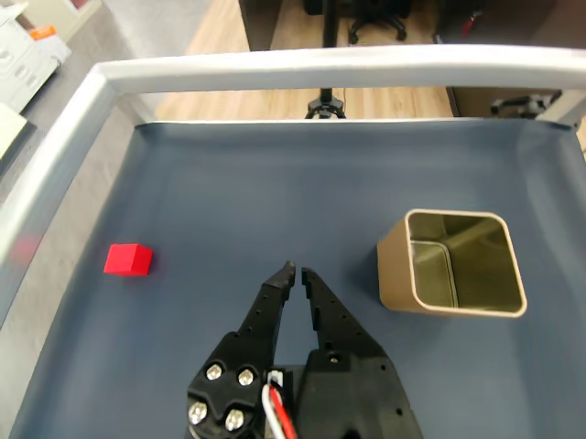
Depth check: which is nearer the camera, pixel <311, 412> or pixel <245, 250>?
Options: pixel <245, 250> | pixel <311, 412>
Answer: pixel <311, 412>
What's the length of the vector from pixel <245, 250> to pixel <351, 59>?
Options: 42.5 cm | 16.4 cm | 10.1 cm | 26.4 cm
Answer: 26.4 cm
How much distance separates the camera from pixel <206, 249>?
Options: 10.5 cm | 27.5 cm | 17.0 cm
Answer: 27.5 cm
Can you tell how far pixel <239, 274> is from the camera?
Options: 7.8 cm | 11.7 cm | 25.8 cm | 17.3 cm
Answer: 25.8 cm
